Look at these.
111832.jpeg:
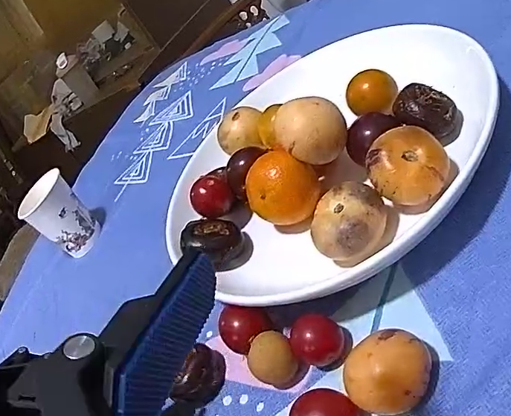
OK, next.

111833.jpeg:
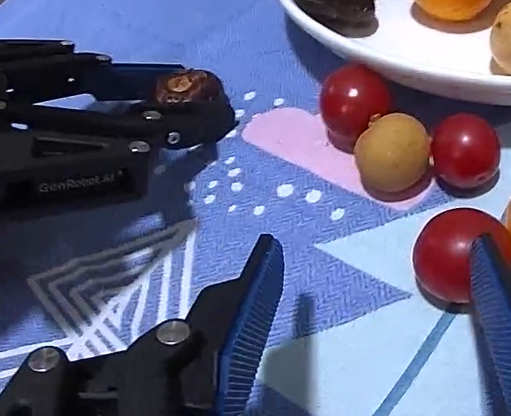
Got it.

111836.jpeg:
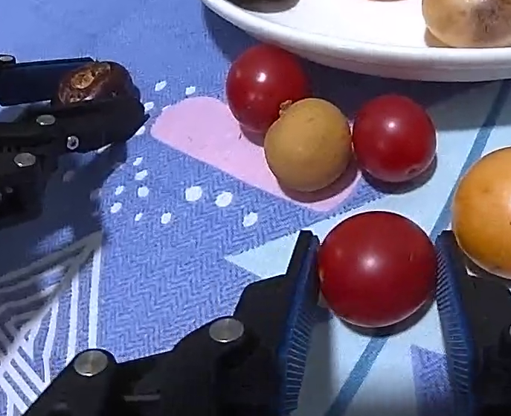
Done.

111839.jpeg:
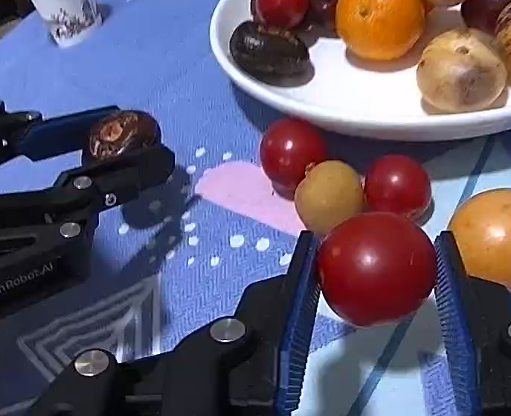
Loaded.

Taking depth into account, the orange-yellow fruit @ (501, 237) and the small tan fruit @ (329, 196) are 0.066 m apart.
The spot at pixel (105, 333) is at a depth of 0.195 m.
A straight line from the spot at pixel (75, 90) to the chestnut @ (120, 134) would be 0.177 m long.
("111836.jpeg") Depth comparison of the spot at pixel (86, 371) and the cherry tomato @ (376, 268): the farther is the cherry tomato @ (376, 268).
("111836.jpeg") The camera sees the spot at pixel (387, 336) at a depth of 0.121 m.
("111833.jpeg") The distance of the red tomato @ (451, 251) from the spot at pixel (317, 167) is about 0.077 m.
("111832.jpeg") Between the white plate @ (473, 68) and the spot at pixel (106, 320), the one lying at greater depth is the spot at pixel (106, 320).
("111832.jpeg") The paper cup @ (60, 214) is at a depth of 0.476 m.
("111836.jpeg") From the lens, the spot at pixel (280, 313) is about 0.093 m away.
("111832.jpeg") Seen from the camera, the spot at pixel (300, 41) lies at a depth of 0.507 m.
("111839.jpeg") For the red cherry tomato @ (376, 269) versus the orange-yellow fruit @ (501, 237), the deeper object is the orange-yellow fruit.
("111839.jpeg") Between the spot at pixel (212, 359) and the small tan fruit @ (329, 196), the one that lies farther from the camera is the small tan fruit @ (329, 196).
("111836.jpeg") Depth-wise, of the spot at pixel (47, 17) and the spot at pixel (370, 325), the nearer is the spot at pixel (370, 325).
